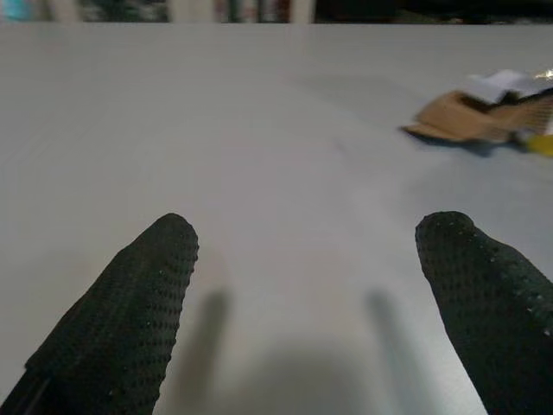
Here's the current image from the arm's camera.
Tell me the distance from the camera to pixel (364, 302). Report lengths in centimetres. -> 19.4 centimetres
Please give distance of pixel (506, 92) from pixel (91, 293). Report lengths in centimetres. -> 36.0 centimetres
Tell me the distance from the viewpoint to pixel (91, 293). Report lengths in centimetres. -> 6.4 centimetres
